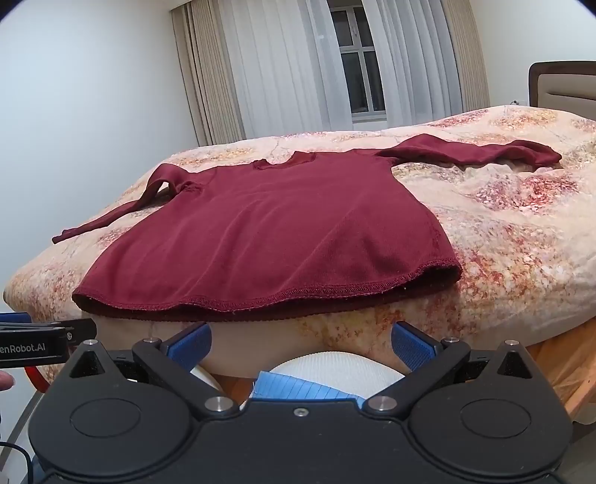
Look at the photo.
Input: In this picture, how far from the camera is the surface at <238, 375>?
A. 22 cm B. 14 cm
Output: A
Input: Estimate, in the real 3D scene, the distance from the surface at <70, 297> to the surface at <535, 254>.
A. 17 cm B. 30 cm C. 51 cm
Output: C
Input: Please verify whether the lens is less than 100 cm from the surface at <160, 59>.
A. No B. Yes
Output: A
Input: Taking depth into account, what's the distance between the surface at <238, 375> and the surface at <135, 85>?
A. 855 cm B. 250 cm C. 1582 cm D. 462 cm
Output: B
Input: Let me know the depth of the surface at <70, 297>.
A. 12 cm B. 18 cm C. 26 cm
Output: C
